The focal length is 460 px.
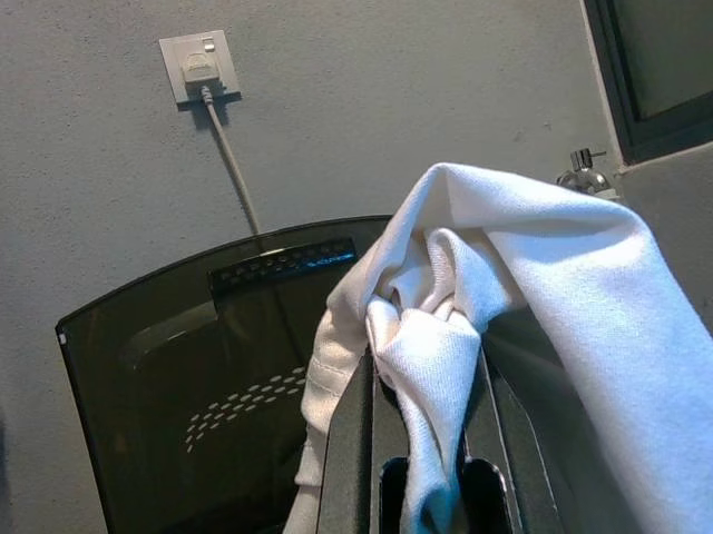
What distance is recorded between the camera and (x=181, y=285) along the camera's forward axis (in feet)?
1.501

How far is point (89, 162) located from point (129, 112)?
0.266 ft

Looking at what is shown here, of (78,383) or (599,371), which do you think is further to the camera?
(78,383)

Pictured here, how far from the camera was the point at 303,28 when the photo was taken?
63.8 centimetres

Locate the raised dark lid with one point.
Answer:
(201, 367)

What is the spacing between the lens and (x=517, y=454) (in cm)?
6.7

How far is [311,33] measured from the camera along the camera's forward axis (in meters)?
0.641

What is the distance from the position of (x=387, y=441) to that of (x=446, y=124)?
0.678 m

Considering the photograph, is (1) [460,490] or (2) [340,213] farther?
(2) [340,213]

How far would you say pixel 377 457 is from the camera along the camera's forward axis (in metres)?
0.068

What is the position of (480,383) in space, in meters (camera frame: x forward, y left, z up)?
(0.078, -0.021, -0.020)

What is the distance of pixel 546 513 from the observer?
6.1 centimetres

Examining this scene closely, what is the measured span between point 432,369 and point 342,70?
65.1 cm

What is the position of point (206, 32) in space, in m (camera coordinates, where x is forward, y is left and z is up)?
(0.602, 0.206, 0.313)

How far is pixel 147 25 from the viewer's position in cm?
58.7

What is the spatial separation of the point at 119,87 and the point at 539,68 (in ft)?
2.072

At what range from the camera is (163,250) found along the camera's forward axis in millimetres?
578

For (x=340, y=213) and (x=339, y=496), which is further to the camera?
(x=340, y=213)
